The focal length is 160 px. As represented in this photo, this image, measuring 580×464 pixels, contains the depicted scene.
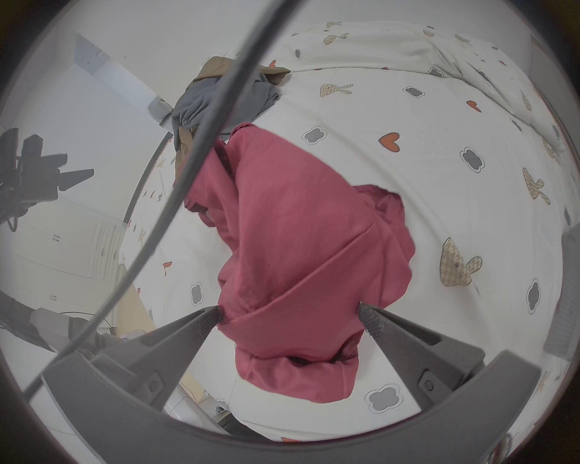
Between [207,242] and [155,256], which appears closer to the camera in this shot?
[207,242]

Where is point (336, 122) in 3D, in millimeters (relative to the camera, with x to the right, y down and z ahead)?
(87, -205, 249)

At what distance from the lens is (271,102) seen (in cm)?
35.0

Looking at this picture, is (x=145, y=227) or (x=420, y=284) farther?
(x=145, y=227)

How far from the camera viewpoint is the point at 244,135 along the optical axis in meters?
0.127

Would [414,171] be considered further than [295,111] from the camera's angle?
No

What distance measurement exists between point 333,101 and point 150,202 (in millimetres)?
728

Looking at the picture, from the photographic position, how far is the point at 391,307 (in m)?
0.146

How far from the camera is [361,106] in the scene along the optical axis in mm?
239

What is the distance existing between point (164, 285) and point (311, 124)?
0.496 m

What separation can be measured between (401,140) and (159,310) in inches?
24.80

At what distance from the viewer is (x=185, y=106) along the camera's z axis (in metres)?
0.298

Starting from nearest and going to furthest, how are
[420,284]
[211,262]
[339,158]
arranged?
[420,284]
[339,158]
[211,262]

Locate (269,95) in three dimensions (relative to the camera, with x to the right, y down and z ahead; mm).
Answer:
(-56, -374, 342)

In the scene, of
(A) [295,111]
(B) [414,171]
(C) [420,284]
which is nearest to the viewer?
(C) [420,284]

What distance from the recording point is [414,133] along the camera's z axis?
0.185 metres

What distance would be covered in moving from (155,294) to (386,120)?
2.166 feet

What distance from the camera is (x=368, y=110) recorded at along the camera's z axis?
23.1 cm

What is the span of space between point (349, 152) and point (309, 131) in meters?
0.097

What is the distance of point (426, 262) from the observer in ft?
0.468

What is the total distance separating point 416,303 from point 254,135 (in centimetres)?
23.8

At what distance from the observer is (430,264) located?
0.140 metres

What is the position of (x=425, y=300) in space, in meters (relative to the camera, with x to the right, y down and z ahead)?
(0.152, 0.076, 0.132)
